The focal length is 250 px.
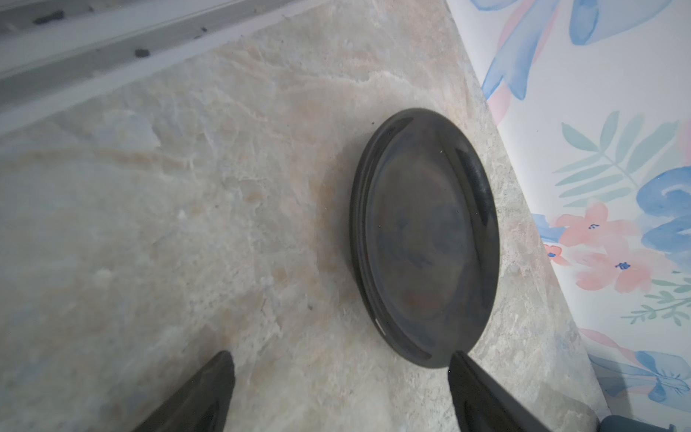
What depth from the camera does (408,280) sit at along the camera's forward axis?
0.495ft

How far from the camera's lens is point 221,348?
0.316 feet

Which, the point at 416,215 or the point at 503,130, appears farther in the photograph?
the point at 503,130

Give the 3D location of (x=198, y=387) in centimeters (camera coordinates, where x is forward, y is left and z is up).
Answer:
(7.0, 4.2, -4.6)

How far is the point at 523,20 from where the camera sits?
0.796 ft

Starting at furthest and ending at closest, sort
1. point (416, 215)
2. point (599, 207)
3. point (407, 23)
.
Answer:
point (599, 207) → point (407, 23) → point (416, 215)

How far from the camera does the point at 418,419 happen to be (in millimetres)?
155

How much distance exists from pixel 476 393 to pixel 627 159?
326 mm

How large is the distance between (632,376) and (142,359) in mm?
673

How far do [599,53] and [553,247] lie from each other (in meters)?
0.231

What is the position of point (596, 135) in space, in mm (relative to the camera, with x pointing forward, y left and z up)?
(261, -259, 77)

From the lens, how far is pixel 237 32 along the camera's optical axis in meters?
0.117

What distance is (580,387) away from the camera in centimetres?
34.9

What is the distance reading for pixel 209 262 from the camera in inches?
3.86

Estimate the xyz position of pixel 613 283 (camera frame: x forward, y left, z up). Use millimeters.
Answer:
(340, -366, -86)

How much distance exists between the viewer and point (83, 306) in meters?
0.076

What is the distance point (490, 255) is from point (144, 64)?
9.15 inches

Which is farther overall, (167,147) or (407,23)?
(407,23)

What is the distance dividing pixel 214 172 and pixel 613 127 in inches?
14.09

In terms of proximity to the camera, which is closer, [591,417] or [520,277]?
[520,277]

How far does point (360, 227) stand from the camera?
122 millimetres

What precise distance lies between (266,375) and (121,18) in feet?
0.471

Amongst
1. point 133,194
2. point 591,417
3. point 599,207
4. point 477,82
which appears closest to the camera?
point 133,194
